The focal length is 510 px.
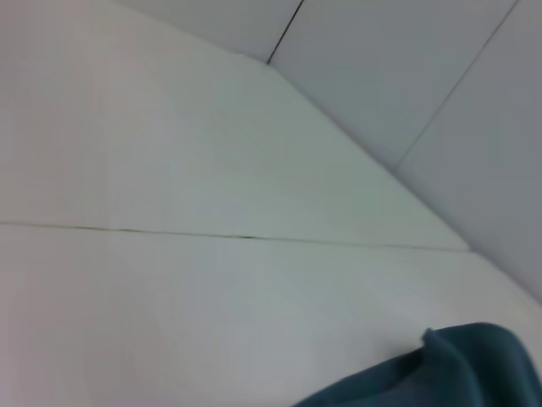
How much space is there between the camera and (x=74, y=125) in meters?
0.435

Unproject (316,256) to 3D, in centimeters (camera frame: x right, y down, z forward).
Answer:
(4.7, 4.5, 47.2)

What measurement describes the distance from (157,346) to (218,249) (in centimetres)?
12.2

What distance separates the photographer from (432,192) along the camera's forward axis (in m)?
0.838

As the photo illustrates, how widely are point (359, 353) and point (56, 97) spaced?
334 mm

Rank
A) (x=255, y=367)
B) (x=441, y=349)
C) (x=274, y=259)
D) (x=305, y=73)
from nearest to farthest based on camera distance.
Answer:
(x=255, y=367) < (x=441, y=349) < (x=274, y=259) < (x=305, y=73)

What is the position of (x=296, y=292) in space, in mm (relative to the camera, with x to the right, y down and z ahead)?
(24, 66, 403)

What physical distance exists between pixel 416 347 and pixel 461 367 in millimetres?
76

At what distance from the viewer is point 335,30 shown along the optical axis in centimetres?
97.8

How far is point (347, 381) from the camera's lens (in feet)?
1.121

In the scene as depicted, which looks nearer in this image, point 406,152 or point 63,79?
point 63,79

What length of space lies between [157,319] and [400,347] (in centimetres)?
21.3

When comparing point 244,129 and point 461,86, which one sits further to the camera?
point 461,86

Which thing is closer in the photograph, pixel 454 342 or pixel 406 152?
pixel 454 342

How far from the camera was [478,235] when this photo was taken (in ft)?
2.565

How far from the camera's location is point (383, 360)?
38.6 cm

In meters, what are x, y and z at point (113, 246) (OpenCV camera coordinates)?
(-0.097, 0.025, 0.332)

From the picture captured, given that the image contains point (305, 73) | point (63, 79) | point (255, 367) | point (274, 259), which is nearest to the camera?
point (255, 367)

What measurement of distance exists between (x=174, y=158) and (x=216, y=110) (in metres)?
0.197

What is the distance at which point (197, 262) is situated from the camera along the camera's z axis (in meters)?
0.365

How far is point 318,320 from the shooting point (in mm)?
385

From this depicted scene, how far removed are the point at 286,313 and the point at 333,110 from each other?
0.668m

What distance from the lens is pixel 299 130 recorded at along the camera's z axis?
31.50 inches
